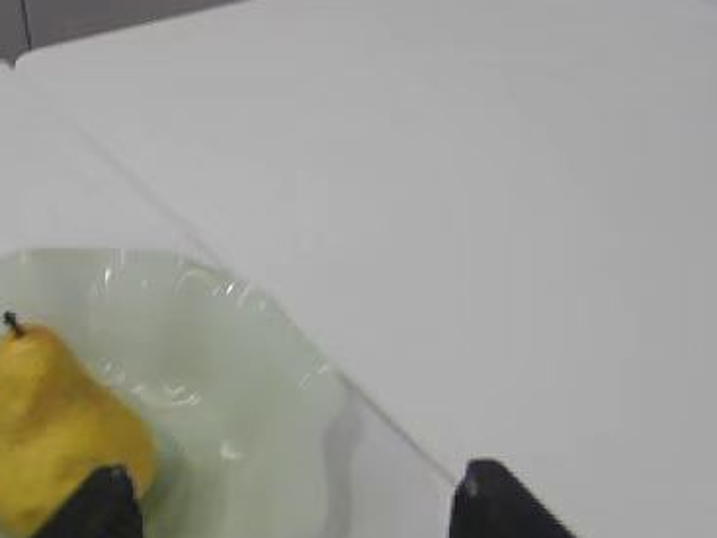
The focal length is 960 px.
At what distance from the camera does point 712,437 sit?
1.532 feet

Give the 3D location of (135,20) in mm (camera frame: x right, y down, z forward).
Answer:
(-323, -360, 1385)

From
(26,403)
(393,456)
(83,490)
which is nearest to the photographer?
(83,490)

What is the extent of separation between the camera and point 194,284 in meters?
0.456

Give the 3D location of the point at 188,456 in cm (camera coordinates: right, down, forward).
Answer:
(-7.7, 8.5, 42.6)

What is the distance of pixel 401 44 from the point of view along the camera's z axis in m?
0.824

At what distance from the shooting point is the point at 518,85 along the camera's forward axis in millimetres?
767

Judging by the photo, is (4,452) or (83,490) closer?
(83,490)

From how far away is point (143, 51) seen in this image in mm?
784

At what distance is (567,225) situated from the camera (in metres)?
0.607

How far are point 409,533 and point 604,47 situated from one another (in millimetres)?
555

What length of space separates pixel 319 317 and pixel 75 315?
13.3 centimetres

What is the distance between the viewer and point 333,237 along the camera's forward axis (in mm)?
582

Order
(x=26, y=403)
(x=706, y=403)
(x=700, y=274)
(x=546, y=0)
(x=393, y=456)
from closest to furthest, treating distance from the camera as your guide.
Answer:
(x=26, y=403) < (x=393, y=456) < (x=706, y=403) < (x=700, y=274) < (x=546, y=0)

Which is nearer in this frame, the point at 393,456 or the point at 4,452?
the point at 4,452

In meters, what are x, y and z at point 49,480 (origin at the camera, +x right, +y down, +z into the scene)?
(-0.114, 0.078, 0.348)

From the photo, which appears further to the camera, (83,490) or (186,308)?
(186,308)

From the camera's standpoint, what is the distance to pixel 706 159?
0.686m

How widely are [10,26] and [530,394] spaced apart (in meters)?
1.027

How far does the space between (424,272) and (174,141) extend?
0.718 ft

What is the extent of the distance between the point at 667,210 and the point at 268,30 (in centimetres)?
38.2

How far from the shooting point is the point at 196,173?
0.634 m

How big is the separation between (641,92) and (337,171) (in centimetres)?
27.1
